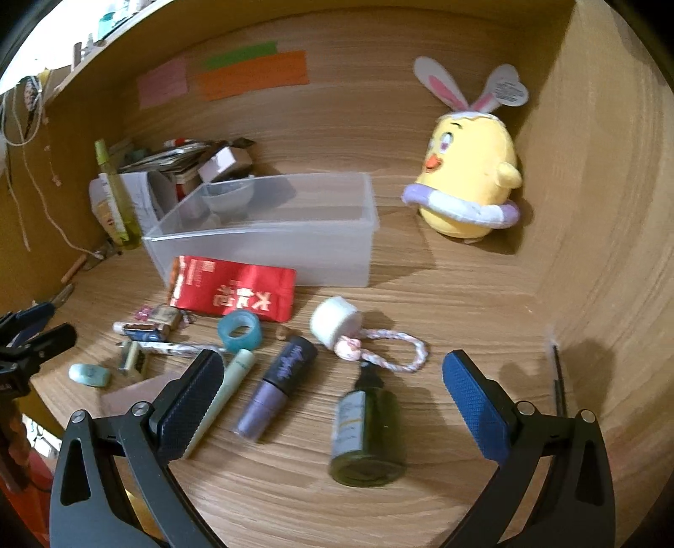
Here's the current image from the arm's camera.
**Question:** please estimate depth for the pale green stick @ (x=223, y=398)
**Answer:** It's roughly 6.7 in from the lens.

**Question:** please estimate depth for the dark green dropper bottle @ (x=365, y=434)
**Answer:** It's roughly 4.5 in from the lens.

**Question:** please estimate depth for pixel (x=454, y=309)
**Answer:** It's roughly 9.5 in from the lens.

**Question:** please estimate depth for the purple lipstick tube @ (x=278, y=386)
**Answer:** It's roughly 6.6 in from the lens.

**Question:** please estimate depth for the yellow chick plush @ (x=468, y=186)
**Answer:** It's roughly 10.0 in from the lens.

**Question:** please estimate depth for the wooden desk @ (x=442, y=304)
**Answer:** It's roughly 9.8 in from the lens.

